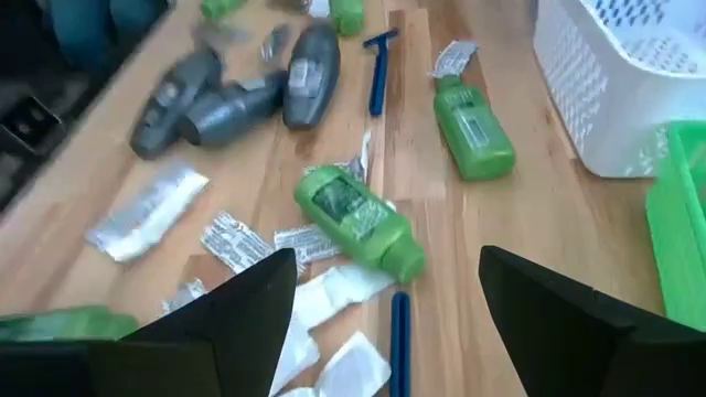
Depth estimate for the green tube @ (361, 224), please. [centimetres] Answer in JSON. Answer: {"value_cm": 22.0}
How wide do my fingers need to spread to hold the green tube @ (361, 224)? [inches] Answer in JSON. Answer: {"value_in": 1.5}
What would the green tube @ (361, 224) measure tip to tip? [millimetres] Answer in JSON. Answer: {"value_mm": 99}
